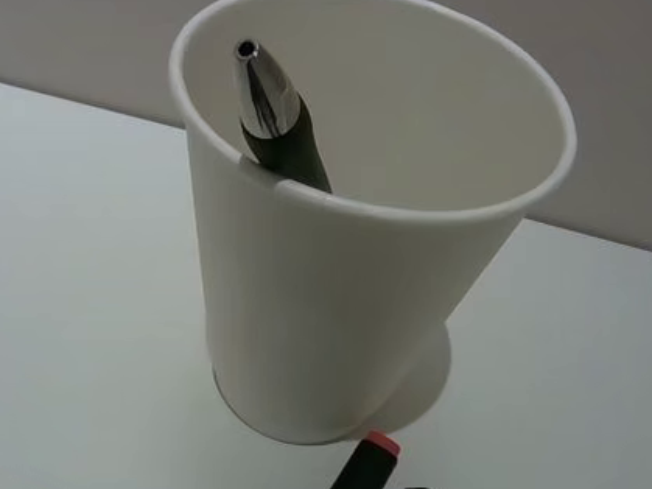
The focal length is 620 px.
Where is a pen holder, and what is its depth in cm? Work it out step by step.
Location: (335, 291)
Opposite edges: (196, 229), (566, 175)
Span in pixels = sqrt((566 - 196)**2 + (229 - 175)**2) = 374 px
Physical span ~ 8.4 cm
Depth = focal length * physical span / span in pixels = 620 * 8.4 / 374 = 13.9 cm
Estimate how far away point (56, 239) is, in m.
0.258
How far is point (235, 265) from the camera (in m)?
0.146
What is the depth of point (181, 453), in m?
0.216
